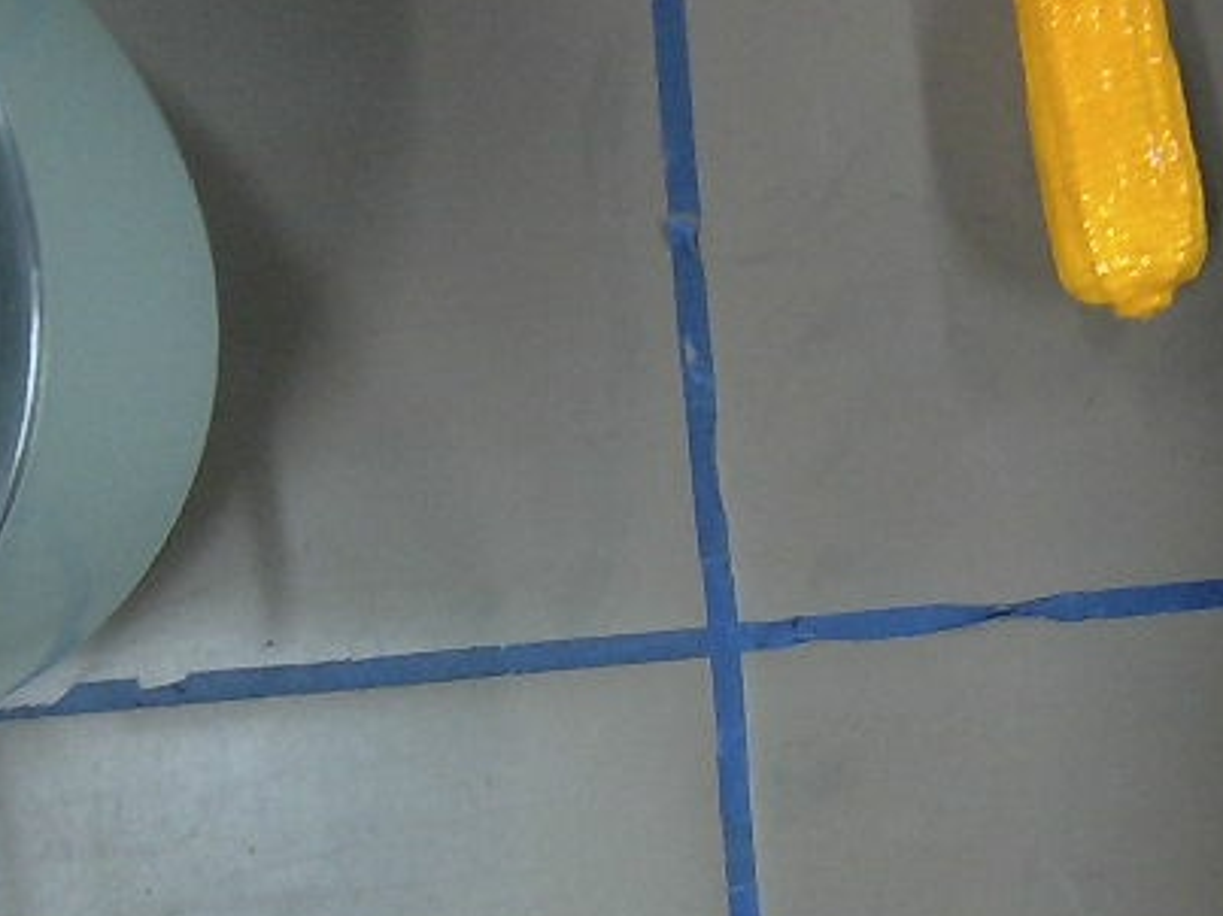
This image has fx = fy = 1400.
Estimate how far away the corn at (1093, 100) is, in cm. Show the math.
Physical size ≈ 4.3 cm
Edges: (1029, 112), (1179, 85)
Size in pixels = √((1179 - 1029)² + (112 - 85)²) = 152 px
Distance from the camera = focal length · physical size / size in pixels = 1400 · 4.3 / 152 = 39.6 cm
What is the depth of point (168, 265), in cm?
37.3
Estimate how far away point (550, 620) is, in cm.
45.4
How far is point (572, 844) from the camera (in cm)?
46.6
